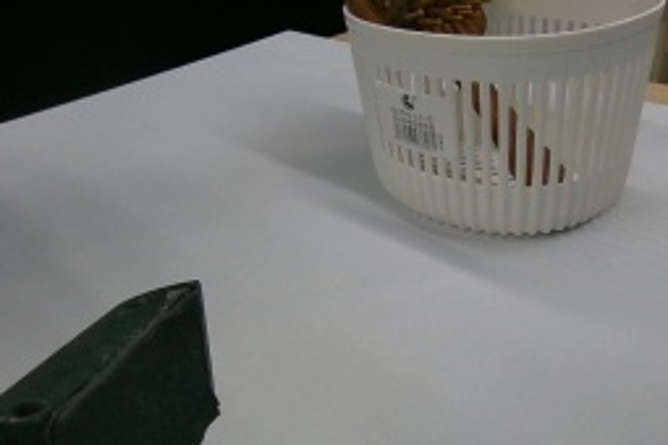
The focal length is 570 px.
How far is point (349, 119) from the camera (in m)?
0.433
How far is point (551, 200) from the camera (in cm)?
27.4
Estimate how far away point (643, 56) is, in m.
0.255
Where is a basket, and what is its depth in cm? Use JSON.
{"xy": [504, 108], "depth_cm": 24.6}
